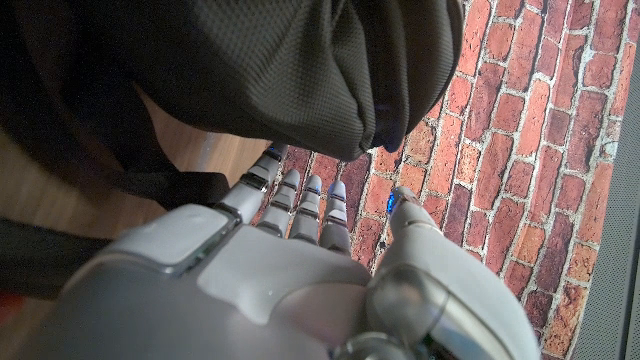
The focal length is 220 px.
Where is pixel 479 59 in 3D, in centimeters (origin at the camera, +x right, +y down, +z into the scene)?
(38.9, -29.7, 55.6)

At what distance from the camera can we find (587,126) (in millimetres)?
564

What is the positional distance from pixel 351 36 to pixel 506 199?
0.661 meters

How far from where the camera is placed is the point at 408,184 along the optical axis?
0.539 m

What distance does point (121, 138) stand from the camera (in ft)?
0.389

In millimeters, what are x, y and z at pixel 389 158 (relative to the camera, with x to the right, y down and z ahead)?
(157, -66, 535)

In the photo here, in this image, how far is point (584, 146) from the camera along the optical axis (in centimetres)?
56.2

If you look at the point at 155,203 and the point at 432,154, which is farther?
the point at 432,154

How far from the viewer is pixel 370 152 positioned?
1.747ft

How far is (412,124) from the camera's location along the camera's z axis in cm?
15.0

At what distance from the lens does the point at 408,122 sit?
148 millimetres

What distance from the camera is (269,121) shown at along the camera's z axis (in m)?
0.076

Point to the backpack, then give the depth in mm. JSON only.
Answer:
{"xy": [251, 70], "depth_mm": 59}

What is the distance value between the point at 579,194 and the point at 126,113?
870mm

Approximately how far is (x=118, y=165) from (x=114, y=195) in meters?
0.030

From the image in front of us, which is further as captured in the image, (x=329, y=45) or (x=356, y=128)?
(x=356, y=128)

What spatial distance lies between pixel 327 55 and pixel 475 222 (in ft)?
2.061

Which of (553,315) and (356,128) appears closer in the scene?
(356,128)
